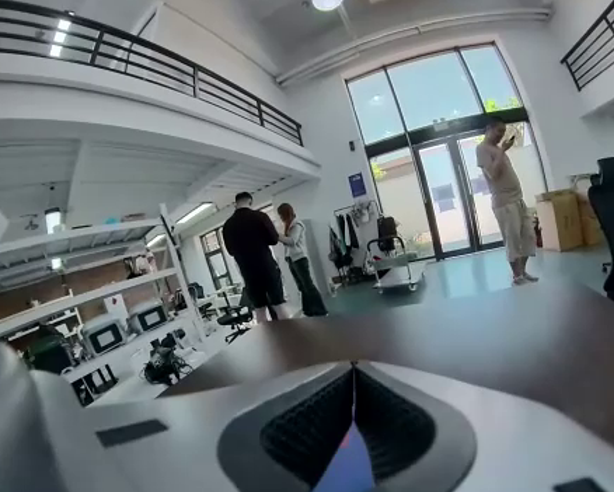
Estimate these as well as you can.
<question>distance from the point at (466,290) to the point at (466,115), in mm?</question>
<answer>~3612 millimeters</answer>
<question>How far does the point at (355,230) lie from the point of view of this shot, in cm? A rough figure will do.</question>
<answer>~394 centimeters</answer>
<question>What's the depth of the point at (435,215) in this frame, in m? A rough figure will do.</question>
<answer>~3.77 meters</answer>
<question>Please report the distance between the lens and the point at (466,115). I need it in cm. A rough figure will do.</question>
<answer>~314 centimeters</answer>
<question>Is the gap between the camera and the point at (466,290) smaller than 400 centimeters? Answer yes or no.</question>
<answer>yes</answer>
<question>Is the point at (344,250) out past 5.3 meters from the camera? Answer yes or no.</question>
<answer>no</answer>
